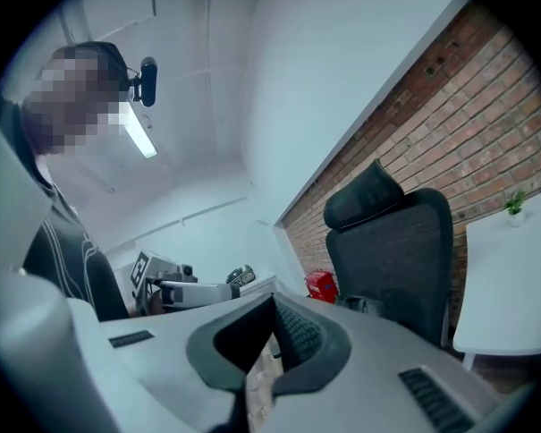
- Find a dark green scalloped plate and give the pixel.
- This image doesn't seem to have a dark green scalloped plate in it.
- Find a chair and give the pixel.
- (x=391, y=250)
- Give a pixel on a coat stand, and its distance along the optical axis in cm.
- No coat stand in view, so I can't say.
